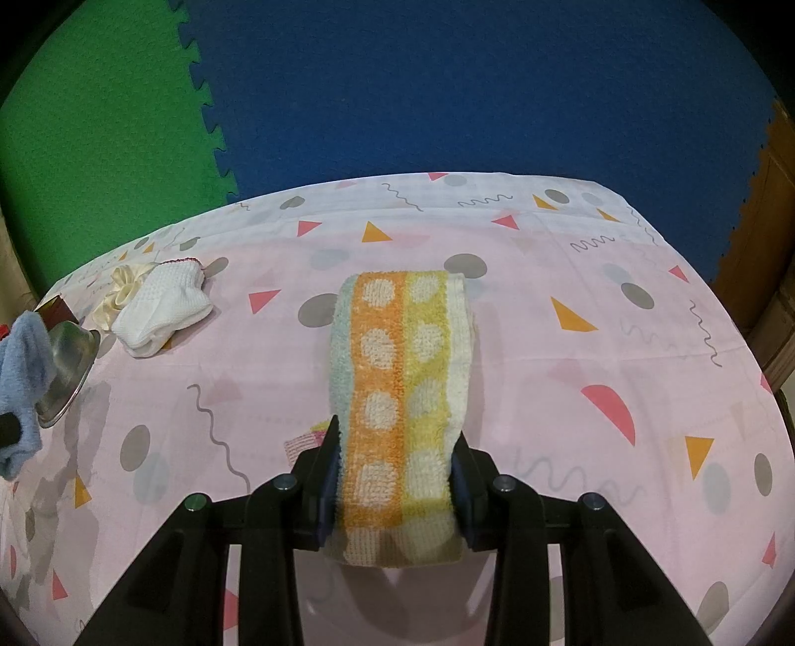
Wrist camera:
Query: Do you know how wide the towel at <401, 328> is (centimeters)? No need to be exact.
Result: 4
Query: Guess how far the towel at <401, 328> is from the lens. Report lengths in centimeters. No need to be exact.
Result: 12
